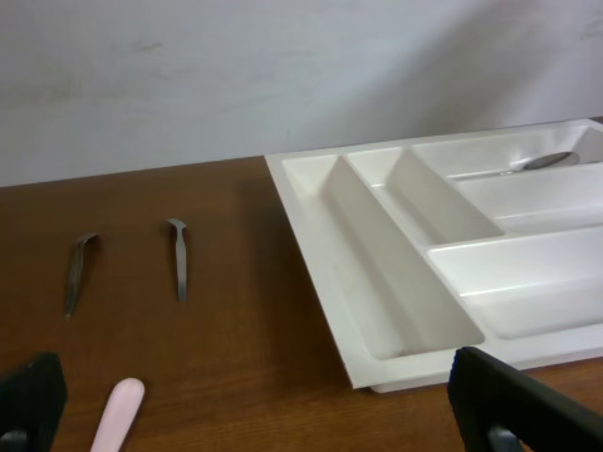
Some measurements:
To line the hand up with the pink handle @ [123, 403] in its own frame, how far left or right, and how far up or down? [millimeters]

91 mm left; 154 mm down

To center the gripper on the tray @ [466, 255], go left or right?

right

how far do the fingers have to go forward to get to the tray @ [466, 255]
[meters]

0.215 m

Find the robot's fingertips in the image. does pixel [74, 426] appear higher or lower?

lower

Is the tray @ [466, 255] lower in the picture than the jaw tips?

no

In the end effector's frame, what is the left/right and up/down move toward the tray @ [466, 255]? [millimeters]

167 mm right; 93 mm down

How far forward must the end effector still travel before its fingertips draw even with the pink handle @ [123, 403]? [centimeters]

12.1 cm

